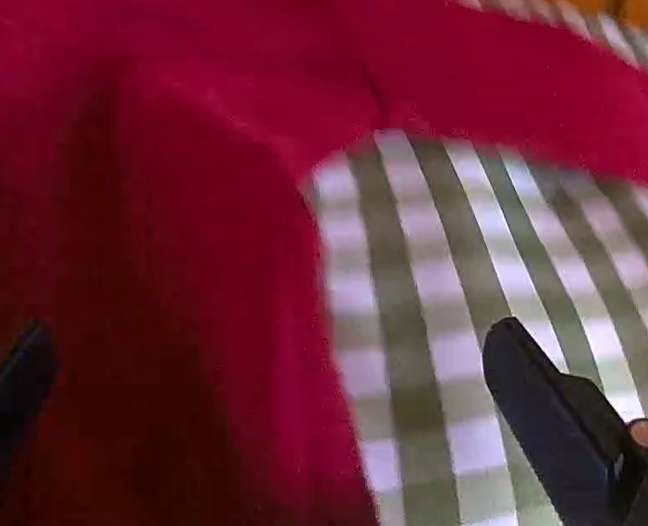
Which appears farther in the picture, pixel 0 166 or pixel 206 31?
pixel 206 31

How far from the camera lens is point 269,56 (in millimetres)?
249

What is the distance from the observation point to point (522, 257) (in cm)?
18.7

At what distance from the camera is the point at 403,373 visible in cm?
15.1

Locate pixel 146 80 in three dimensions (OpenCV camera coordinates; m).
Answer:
(-0.078, -0.080, 0.210)

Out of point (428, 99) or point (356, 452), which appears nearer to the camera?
point (356, 452)

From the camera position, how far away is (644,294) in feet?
0.595

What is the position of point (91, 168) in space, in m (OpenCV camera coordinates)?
(-0.093, -0.036, 0.191)

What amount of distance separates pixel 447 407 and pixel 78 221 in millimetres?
143

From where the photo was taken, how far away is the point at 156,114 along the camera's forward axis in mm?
199

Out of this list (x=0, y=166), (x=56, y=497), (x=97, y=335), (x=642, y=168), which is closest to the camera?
(x=56, y=497)

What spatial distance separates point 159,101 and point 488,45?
18.4 centimetres

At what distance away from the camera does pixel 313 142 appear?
21.7 cm

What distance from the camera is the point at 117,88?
0.212 meters

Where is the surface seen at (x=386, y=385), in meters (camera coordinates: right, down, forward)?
(0.019, 0.036, 0.148)

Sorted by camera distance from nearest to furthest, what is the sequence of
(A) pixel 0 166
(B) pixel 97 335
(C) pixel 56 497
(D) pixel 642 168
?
(C) pixel 56 497, (B) pixel 97 335, (A) pixel 0 166, (D) pixel 642 168

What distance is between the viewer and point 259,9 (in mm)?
269

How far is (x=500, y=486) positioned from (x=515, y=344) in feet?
0.179

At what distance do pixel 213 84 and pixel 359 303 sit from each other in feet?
0.402

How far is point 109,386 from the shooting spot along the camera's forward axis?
144 mm

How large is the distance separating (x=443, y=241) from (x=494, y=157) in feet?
0.231

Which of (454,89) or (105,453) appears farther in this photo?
(454,89)
